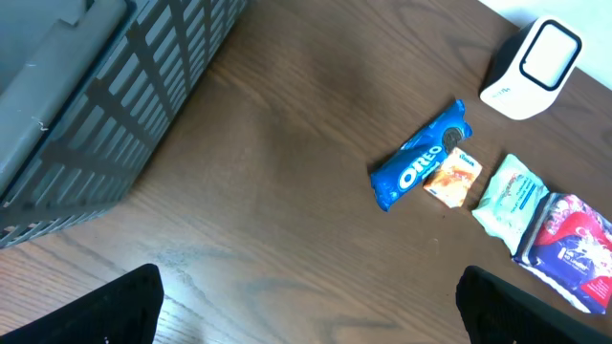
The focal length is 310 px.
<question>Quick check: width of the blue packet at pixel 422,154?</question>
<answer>5.4 centimeters</answer>
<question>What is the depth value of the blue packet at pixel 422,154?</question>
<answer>41.4 centimeters</answer>
